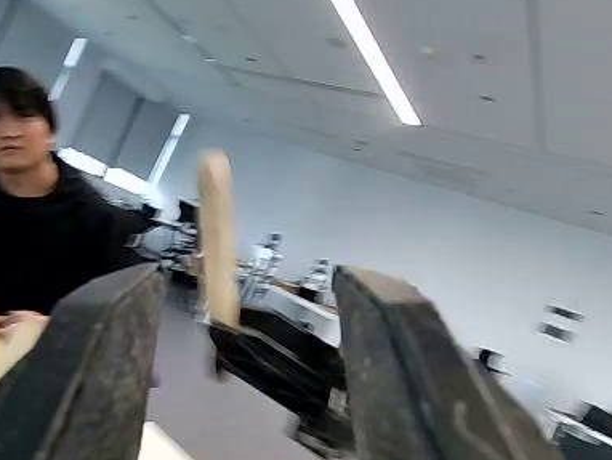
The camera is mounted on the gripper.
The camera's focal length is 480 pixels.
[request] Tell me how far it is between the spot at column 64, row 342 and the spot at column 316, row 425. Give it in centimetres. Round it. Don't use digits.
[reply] Twenty centimetres.
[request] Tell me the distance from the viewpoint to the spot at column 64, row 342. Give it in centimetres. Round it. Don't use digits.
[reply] Six centimetres.
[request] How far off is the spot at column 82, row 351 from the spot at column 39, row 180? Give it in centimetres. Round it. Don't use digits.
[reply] One hundred eighteen centimetres.
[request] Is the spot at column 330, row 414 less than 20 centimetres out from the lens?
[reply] No.
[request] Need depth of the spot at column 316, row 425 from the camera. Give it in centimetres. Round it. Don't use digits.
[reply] Twenty-four centimetres.
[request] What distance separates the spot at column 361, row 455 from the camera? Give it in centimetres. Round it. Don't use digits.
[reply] Eight centimetres.
